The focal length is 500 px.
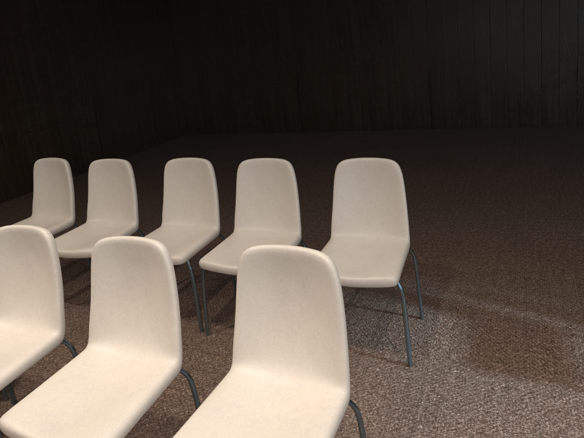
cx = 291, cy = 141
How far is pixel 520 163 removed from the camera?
5389 mm

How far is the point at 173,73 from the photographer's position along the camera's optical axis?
9.07 m

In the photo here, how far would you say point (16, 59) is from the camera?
620 centimetres

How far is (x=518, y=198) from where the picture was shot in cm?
438

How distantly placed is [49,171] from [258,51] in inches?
204

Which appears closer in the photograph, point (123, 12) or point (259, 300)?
point (259, 300)

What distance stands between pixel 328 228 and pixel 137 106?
16.8ft

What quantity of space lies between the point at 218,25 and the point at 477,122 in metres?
4.53

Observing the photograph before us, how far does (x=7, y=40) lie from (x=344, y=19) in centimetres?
463

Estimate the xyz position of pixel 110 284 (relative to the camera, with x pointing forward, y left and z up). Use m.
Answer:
(1.97, 0.71, -0.56)

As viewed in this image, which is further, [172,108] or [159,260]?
[172,108]

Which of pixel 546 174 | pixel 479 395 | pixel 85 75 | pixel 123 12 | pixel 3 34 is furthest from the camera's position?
pixel 123 12

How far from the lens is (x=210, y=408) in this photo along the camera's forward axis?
1570 mm

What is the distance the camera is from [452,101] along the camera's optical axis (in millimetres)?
7376

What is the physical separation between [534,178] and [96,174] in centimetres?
397

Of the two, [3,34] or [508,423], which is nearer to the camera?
[508,423]

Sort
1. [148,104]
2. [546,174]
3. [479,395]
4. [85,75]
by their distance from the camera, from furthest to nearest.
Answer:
[148,104]
[85,75]
[546,174]
[479,395]

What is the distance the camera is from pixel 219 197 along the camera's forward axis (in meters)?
5.33

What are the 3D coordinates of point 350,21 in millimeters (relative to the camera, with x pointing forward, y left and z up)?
(7702, -901, 1856)

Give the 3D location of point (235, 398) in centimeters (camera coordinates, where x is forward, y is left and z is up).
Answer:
(161, 18, -83)

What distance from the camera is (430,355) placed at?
243 centimetres

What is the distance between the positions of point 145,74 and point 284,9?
8.44ft

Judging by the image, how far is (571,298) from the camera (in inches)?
110
